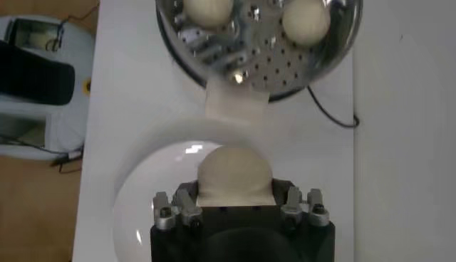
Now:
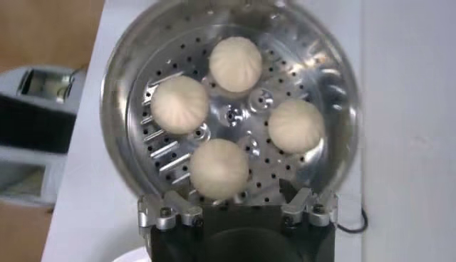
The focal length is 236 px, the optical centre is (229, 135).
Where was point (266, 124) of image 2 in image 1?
[280, 20]
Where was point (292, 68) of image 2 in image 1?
out of view
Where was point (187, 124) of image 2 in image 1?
[218, 13]
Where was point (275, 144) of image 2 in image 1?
[288, 37]
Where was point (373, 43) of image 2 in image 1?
out of view
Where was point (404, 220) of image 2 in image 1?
[387, 121]
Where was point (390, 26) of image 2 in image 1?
out of view
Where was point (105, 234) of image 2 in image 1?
[136, 140]
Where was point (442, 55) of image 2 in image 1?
out of view
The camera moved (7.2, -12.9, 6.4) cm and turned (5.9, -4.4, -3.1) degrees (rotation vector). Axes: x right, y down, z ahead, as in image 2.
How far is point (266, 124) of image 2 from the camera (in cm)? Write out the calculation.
Match in image 1: (280, 20)
Lens distortion: small
Corrected for the turn = (280, 20) rotated by (-5.9, 4.4, 3.1) degrees = (302, 50)
Parallax in y = 50 - 124 = -74 px
Pixels from centre = 50 - 135 = -85 px
Depth = (focal length * move down - pixels from centre * move ahead) / parallax = (236 * (-12.9) - (-85) * 6.4) / (-74) = (-3044.4 - (-544)) / (-74) = -2500.4 / (-74) = 33.8 cm
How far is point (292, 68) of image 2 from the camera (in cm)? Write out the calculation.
Match in image 1: out of view, so can't triangulate
Estimated depth: about 35.9 cm
